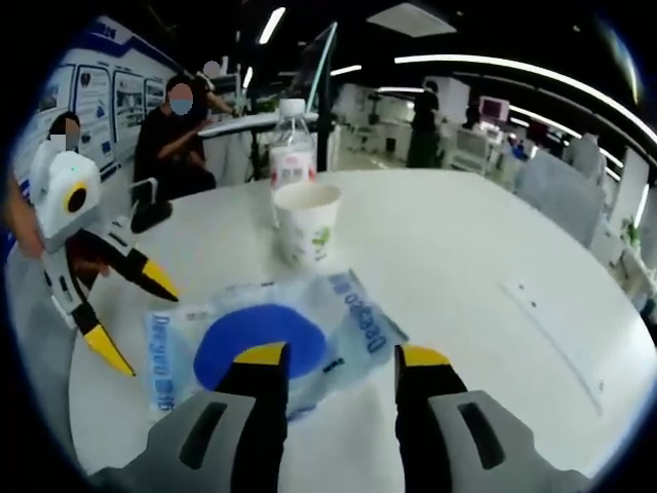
Tell me the width of the cup near [309, 195] in the real world.
=> ~5.2 cm
Next: overall length of the cup near [309, 195].
=> ~9.5 cm
